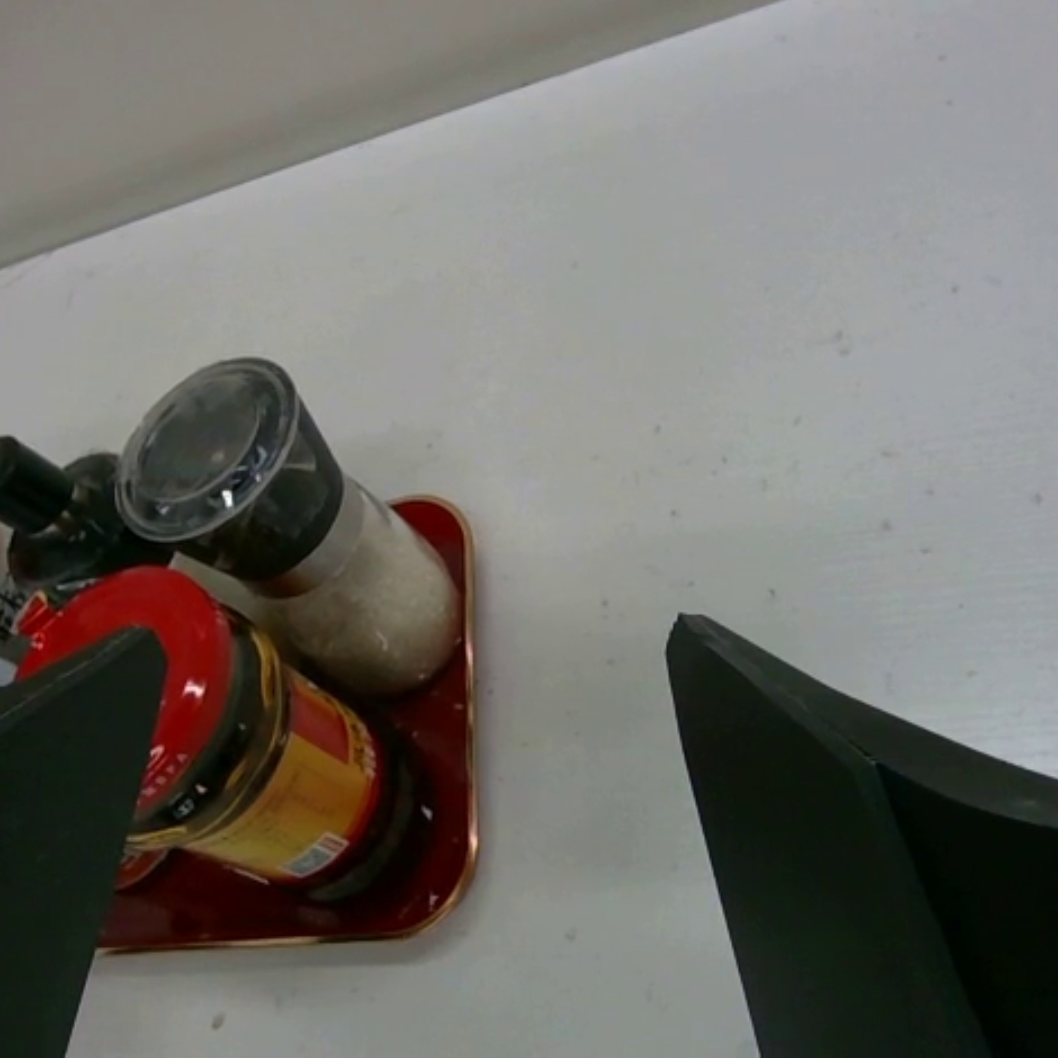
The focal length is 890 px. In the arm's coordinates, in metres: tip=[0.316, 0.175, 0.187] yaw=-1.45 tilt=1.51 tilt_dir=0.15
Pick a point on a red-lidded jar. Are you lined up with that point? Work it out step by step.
Red-lidded jar: pixel (271, 782)
Spot straight below the gripper: (653, 876)
Error right in the picture: about -0.073 m
Error up in the picture: about 0.009 m
Picture right, in the arm's axes = (cos(yaw), sin(yaw)) = (cos(-1.45), sin(-1.45)) = (0.121, -0.993)
Picture up, in the arm's axes = (-sin(yaw), cos(yaw)) = (0.993, 0.121)
Move = error right * picture right + error up * picture up = -0.073 * (0.121, -0.993) + 0.009 * (0.993, 0.121) = (0.000, 0.074) m
Target = tip + move = (0.316, 0.175) + (0.000, 0.074) = (0.316, 0.249) m
Distance to move = sqrt(0.000^2 + 0.074^2) = 0.074 m
Lined up (within 0.02 m)? 0.074 >= 0.02, so no
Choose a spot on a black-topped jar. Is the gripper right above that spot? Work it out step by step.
Black-topped jar: pixel (230, 478)
Spot straight below the gripper: (653, 876)
Error right in the picture: about -0.070 m
Error up in the picture: about 0.080 m
Picture right, in the arm's axes = (cos(yaw), sin(yaw)) = (cos(-1.45), sin(-1.45)) = (0.121, -0.993)
Picture up, in the arm's axes = (-sin(yaw), cos(yaw)) = (0.993, 0.121)
Move = error right * picture right + error up * picture up = -0.070 * (0.121, -0.993) + 0.080 * (0.993, 0.121) = (0.071, 0.079) m
Target = tip + move = (0.316, 0.175) + (0.071, 0.079) = (0.387, 0.254) m
Distance to move = sqrt(0.071^2 + 0.079^2) = 0.106 m
Lined up (within 0.02 m)? 0.106 >= 0.02, so no
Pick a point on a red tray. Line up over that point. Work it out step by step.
Red tray: pixel (192, 906)
Spot straight below the gripper: (653, 876)
Error right in the picture: about -0.169 m
Error up in the picture: about 0.006 m, ignoring height (the point only appears below the landing spot because of the viewpoint)
Picture right, in the arm's axes = (cos(yaw), sin(yaw)) = (cos(-1.45), sin(-1.45)) = (0.121, -0.993)
Picture up, in the arm's axes = (-sin(yaw), cos(yaw)) = (0.993, 0.121)
Move = error right * picture right + error up * picture up = -0.169 * (0.121, -0.993) + 0.006 * (0.993, 0.121) = (-0.014, 0.169) m
Target = tip + move = (0.316, 0.175) + (-0.014, 0.169) = (0.302, 0.344) m
Distance to move = sqrt((-0.014)^2 + 0.169^2) = 0.170 m
Lined up already (within 0.02 m)? 0.170 >= 0.02, so no
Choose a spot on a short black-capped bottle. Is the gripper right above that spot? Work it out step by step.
Short black-capped bottle: pixel (70, 541)
Spot straight below the gripper: (653, 876)
Error right in the picture: about -0.144 m
Error up in the picture: about 0.091 m
Picture right, in the arm's axes = (cos(yaw), sin(yaw)) = (cos(-1.45), sin(-1.45)) = (0.121, -0.993)
Picture up, in the arm's axes = (-sin(yaw), cos(yaw)) = (0.993, 0.121)
Move = error right * picture right + error up * picture up = -0.144 * (0.121, -0.993) + 0.091 * (0.993, 0.121) = (0.073, 0.154) m
Target = tip + move = (0.316, 0.175) + (0.073, 0.154) = (0.389, 0.329) m
Distance to move = sqrt(0.073^2 + 0.154^2) = 0.170 m
Lined up (within 0.02 m)? 0.170 >= 0.02, so no
